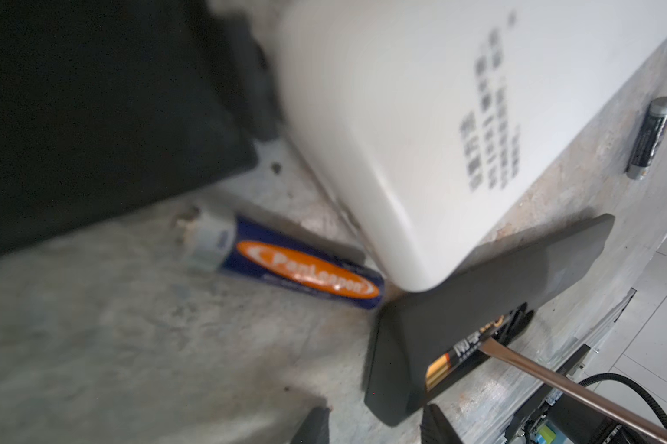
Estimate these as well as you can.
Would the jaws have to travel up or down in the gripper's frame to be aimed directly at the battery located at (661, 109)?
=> It's up.
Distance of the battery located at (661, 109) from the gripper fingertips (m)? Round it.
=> Close to 0.19 m.
